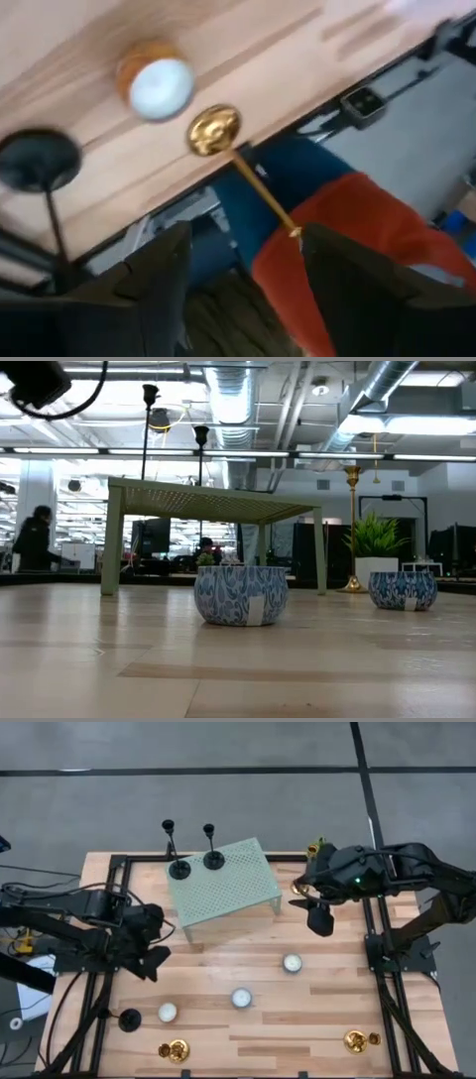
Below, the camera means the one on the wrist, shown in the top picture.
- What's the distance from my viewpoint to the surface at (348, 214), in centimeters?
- 60.9 centimeters or so.
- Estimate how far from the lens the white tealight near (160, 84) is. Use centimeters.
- About 24.6 centimeters from the camera.
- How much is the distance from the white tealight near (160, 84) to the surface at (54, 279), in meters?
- Estimated: 0.279 meters.
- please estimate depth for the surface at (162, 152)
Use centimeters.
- I'd estimate 34.8 centimeters.
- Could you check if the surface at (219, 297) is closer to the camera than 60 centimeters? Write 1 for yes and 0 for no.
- 0
